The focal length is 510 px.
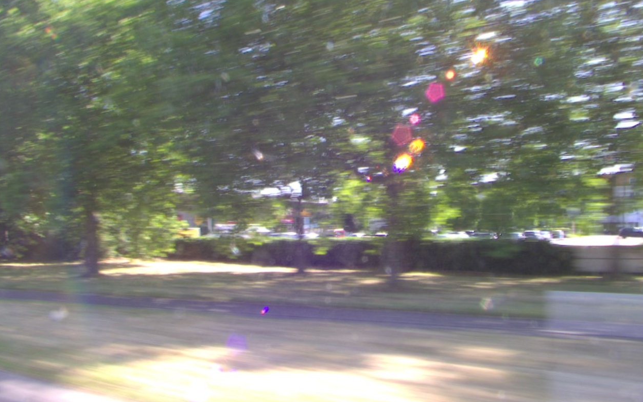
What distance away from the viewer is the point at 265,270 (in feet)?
94.3

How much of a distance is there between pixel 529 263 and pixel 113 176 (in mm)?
19618

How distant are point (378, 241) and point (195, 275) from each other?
9566mm

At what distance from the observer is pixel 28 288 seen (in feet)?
55.7

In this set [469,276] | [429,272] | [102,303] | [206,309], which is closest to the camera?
[206,309]

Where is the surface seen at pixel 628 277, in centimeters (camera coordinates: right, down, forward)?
(1144, 273, 1892)

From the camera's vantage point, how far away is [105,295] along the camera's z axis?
14976 millimetres

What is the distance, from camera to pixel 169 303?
510 inches

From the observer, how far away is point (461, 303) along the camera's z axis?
12.3 m

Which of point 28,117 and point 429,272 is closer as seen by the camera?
point 28,117

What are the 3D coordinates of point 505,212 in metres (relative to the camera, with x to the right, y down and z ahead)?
(4.70, 0.29, 13.08)

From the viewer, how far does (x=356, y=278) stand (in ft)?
75.2

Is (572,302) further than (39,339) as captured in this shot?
Yes

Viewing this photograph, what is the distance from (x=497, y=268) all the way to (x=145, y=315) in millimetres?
17734

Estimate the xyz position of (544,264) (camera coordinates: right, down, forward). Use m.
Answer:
(9.64, 2.64, 21.93)

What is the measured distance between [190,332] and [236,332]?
2.38 ft

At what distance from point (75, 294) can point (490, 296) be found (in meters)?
12.5

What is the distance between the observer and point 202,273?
1073 inches

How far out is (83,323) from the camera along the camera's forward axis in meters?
8.90

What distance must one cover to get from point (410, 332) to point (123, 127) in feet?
52.6

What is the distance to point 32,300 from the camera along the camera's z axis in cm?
1381

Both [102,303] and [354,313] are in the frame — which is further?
[102,303]

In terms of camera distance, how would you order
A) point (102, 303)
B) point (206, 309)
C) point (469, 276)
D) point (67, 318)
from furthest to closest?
point (469, 276)
point (102, 303)
point (206, 309)
point (67, 318)
